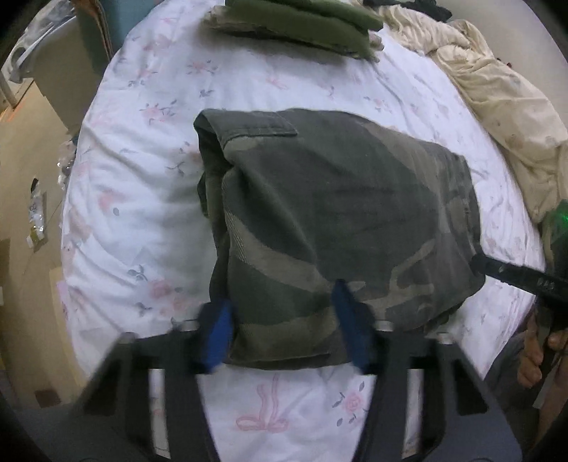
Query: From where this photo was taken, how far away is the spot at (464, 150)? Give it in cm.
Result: About 32.5 cm.
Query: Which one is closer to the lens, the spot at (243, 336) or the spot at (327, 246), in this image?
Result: The spot at (243, 336), by the look of it.
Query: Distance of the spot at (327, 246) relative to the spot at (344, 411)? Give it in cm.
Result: Best guess: 16.6 cm.
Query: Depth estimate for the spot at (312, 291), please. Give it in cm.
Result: Close to 11.6 cm.
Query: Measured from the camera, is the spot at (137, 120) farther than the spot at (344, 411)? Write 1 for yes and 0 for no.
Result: 1
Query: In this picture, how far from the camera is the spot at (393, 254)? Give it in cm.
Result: Roughly 14.3 cm from the viewpoint.
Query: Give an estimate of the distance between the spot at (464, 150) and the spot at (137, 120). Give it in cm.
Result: Somewhere around 56.9 cm.
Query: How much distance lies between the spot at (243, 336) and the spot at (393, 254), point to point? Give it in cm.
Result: approx 11.4 cm
